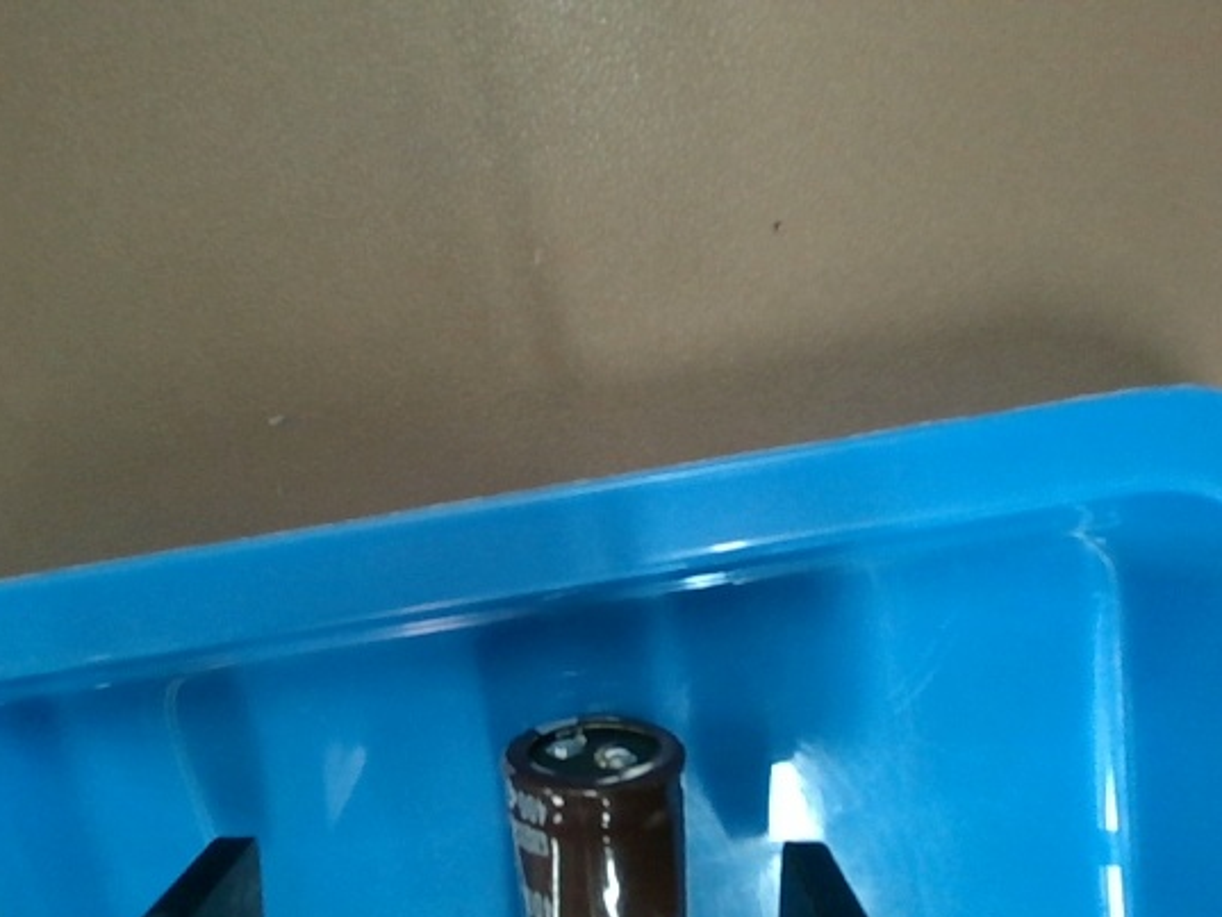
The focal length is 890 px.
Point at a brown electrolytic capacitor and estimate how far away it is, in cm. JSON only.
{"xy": [597, 808], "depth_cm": 13.1}
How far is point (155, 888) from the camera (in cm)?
16.3
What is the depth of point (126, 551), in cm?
15.4
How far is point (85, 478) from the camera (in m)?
0.152
